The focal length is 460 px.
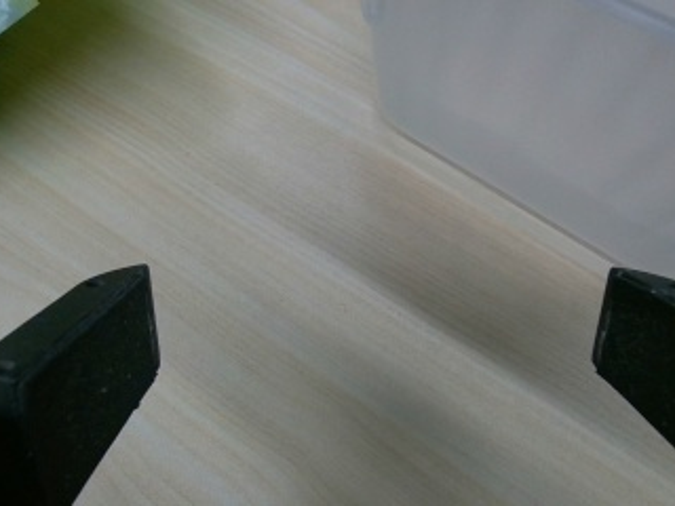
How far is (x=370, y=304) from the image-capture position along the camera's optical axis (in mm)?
158

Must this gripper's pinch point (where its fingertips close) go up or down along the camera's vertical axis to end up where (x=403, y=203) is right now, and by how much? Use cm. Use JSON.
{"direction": "up", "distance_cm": 2.5}

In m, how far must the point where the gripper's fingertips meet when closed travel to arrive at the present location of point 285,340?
0.055

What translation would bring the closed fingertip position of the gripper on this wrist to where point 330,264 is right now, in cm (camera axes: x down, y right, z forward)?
(-0.2, -1.1, 5.1)

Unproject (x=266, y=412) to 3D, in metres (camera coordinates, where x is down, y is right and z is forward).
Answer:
(0.052, -0.023, 0.148)

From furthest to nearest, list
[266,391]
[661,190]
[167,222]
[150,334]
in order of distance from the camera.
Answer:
[167,222]
[266,391]
[661,190]
[150,334]

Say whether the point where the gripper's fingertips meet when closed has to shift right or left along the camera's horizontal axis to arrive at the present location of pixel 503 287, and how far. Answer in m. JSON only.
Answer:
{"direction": "right", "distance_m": 0.049}

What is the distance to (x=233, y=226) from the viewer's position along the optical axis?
0.170 metres

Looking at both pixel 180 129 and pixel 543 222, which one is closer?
pixel 543 222

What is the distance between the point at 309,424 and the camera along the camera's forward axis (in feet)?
0.481

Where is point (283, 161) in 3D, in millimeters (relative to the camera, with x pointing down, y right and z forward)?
(-36, -21, 178)

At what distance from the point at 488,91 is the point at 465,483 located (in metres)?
0.117

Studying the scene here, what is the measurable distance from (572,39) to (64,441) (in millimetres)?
125

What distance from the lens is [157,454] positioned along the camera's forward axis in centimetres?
14.5

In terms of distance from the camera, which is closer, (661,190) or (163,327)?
(661,190)

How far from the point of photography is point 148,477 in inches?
5.64

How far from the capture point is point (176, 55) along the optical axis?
0.199 metres

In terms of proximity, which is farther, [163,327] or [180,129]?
[180,129]

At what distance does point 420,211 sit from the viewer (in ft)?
0.554

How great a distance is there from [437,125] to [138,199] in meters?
0.116

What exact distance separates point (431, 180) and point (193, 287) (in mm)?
96

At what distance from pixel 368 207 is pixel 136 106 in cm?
10.7

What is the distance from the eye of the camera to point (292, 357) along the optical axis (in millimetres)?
154

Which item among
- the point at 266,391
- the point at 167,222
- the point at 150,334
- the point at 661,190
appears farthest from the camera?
the point at 167,222

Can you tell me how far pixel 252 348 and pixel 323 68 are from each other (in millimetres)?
118

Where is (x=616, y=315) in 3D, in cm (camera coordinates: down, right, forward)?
(1.2, 5.3, 8.6)

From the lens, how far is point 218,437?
146 millimetres
